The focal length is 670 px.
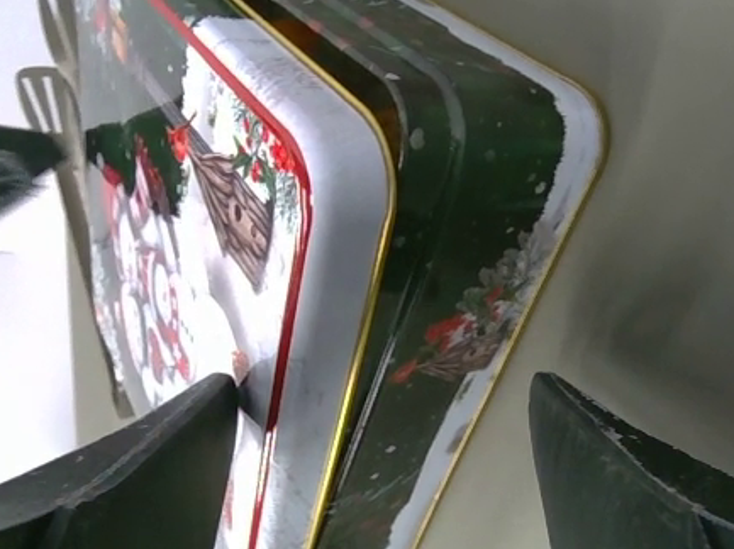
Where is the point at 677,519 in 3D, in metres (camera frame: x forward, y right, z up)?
(0.071, 0.034, -0.027)

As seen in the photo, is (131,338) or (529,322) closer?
(529,322)

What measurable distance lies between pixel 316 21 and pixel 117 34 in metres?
0.08

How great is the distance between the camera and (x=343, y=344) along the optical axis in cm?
12.8

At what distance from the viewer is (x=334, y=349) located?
0.13 metres

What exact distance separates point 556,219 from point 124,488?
10.2 cm

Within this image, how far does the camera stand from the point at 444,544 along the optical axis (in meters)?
0.20

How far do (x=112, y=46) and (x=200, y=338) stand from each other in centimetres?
8.9

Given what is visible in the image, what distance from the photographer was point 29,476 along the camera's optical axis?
8.9cm

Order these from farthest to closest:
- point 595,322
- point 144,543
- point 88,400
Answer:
point 88,400, point 595,322, point 144,543

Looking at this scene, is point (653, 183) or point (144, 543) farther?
point (653, 183)

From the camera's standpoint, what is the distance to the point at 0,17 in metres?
0.60

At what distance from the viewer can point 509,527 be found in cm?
17.9

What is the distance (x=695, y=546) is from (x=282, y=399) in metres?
0.08

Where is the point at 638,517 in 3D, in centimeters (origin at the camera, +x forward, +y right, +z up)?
(8.1, 3.4, -3.1)

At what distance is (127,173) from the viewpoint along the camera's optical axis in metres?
0.20

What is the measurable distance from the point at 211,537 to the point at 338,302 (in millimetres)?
52

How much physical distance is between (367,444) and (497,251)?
57mm

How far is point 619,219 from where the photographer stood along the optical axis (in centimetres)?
14.0

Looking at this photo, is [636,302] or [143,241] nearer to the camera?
[636,302]

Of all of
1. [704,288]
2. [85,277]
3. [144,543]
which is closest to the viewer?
[144,543]

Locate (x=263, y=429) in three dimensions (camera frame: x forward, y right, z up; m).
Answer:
(0.140, -0.022, -0.033)

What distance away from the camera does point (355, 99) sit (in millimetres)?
116
